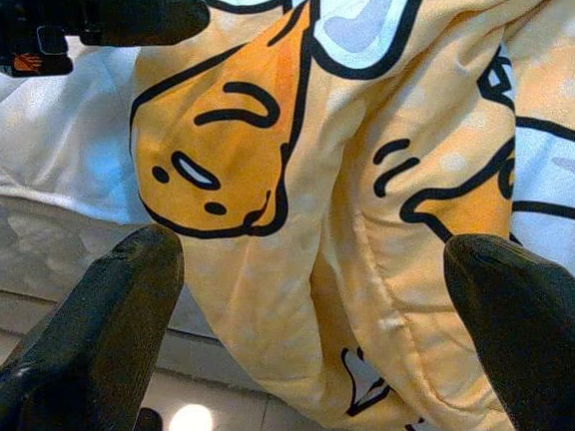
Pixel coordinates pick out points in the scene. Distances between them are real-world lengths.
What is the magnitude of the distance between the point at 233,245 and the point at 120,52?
0.15 m

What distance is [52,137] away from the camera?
0.924 feet

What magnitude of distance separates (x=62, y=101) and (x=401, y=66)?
22.7cm

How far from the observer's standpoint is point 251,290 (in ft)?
0.78

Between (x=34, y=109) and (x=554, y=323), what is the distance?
1.057 ft

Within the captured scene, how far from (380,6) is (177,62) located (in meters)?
0.12

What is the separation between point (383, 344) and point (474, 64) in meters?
0.16

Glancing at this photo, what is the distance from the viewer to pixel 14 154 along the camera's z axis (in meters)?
0.30

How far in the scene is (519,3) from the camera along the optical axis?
207 mm

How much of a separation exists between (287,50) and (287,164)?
0.06 m

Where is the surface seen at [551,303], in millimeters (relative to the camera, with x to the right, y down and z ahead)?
(45, 15, 68)

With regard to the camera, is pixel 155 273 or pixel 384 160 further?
pixel 384 160

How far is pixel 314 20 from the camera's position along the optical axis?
0.618 feet

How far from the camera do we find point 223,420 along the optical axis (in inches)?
27.68

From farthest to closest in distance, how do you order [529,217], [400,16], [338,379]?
[338,379] → [529,217] → [400,16]

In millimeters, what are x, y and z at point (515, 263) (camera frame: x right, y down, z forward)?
(44, 9, 78)

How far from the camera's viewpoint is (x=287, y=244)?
0.21 metres

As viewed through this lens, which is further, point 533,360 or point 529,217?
point 529,217

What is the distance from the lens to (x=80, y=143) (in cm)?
27.6

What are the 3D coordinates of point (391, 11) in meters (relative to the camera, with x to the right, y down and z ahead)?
(0.047, -0.091, 0.177)

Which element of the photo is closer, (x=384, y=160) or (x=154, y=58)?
(x=384, y=160)

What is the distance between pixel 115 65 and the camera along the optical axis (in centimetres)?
25.8

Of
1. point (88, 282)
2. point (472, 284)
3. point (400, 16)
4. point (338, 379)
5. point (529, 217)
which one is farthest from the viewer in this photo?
point (338, 379)
